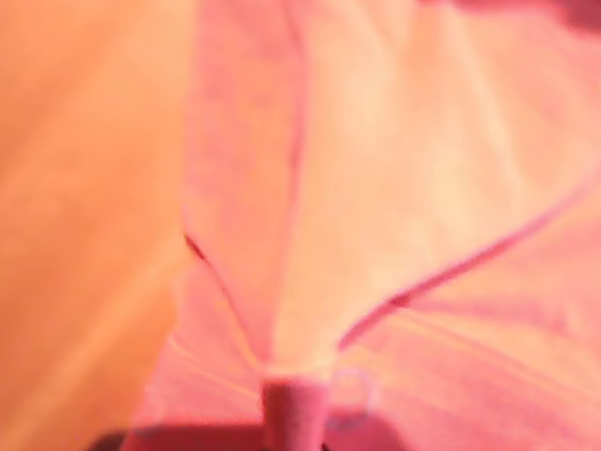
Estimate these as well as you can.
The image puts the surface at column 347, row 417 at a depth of 0.19 m.
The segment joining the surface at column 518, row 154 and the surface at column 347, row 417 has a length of 0.07 m.
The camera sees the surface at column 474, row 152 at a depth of 0.19 m.
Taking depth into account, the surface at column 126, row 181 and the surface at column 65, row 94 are 0.03 m apart.
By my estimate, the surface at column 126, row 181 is 0.21 m from the camera.
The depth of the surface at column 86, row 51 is 0.22 m.
